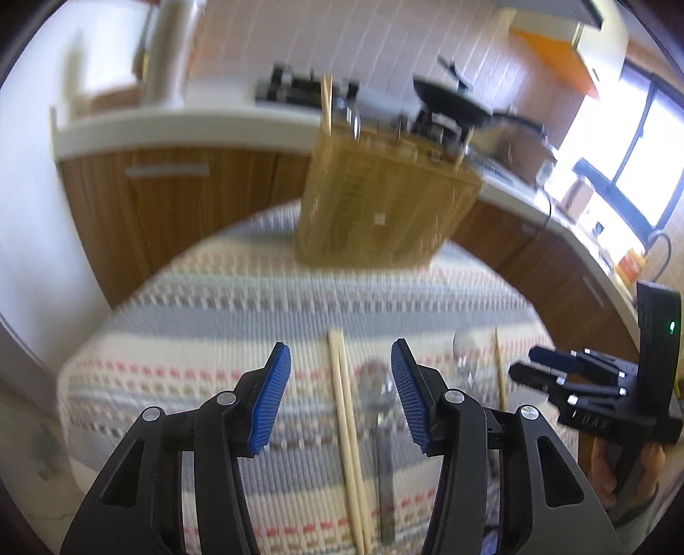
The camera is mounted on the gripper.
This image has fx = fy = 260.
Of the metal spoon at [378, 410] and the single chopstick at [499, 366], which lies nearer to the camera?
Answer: the metal spoon
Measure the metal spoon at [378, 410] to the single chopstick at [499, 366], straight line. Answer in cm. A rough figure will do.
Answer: 17 centimeters
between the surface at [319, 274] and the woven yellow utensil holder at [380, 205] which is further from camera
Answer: the surface at [319, 274]
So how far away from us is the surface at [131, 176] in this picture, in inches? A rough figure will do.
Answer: 11 inches
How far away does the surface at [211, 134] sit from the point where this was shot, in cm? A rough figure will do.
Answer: 28 centimeters
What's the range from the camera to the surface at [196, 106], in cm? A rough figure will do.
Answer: 26 centimeters
